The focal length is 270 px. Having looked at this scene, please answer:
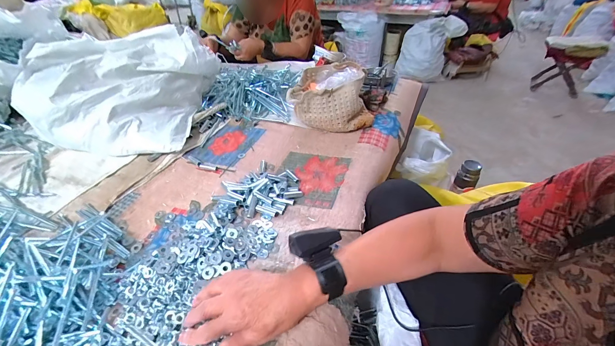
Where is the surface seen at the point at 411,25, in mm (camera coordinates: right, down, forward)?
(945, -1338, 2478)

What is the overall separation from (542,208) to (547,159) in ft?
5.36

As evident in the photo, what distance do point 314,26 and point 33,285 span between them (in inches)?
51.58

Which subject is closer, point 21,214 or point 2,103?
point 21,214

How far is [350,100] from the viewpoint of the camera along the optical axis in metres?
0.67

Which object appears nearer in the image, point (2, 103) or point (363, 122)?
point (363, 122)

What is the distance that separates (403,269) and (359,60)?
2.31m

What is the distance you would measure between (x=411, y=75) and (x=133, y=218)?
89.04 inches

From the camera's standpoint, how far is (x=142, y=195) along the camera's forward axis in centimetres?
57.5

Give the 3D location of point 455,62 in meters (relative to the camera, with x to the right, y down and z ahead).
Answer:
(1.293, -0.969, 2.387)

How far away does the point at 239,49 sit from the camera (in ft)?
3.67

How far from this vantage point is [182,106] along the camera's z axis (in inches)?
29.49

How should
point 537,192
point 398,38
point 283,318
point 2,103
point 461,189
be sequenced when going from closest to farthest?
point 537,192 < point 283,318 < point 2,103 < point 461,189 < point 398,38

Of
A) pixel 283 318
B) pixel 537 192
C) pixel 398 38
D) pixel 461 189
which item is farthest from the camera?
pixel 398 38

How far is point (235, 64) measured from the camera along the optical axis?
3.874 ft

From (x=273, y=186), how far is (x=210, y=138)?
297mm

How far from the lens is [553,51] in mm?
2033

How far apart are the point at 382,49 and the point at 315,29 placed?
1.42m

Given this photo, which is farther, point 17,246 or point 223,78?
point 223,78

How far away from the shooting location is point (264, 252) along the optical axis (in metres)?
0.45

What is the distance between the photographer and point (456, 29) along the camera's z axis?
93.45 inches

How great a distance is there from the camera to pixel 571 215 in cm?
23.5

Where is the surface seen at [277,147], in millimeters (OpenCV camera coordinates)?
(-75, -63, 684)
